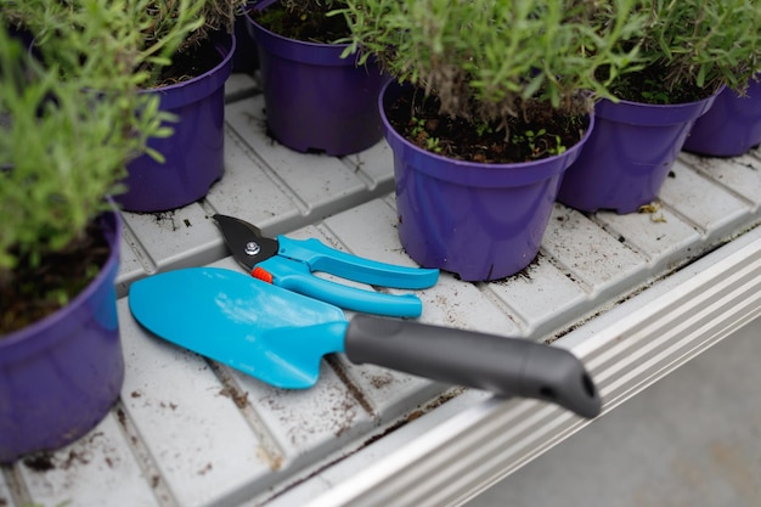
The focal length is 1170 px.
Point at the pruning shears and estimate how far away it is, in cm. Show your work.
Position in the image: (330, 260)
Edges: (225, 241), (422, 304)
Size in the image = sqrt((422 - 225)^2 + (304 - 241)^2) = 207 px
Real size ≈ 14.5 cm
Depth = focal length * real size / size in the image = 1170 * 14.5 / 207 = 82.0 cm
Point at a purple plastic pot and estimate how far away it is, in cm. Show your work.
Position in the image: (472, 207)
Edges: (396, 182), (542, 229)
Size in the image = sqrt((542 - 396)^2 + (229 - 182)^2) = 153 px
Real size ≈ 10.4 cm
Depth = focal length * real size / size in the image = 1170 * 10.4 / 153 = 79.5 cm
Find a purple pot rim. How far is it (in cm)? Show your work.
Position in the image: (480, 165)
Edges: (385, 131), (565, 168)
Size in the image = sqrt((565 - 385)^2 + (168 - 131)^2) = 184 px
Real size ≈ 12.0 cm
Depth = focal length * real size / size in the image = 1170 * 12.0 / 184 = 76.3 cm
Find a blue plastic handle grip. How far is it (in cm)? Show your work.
Position in the image: (338, 291)
Edges: (257, 266), (420, 314)
Size in the image = sqrt((420 - 257)^2 + (314 - 266)^2) = 170 px
Real size ≈ 11.6 cm
Depth = focal length * real size / size in the image = 1170 * 11.6 / 170 = 79.8 cm
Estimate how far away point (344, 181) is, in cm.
91.4
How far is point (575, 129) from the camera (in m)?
0.806
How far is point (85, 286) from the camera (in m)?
0.677
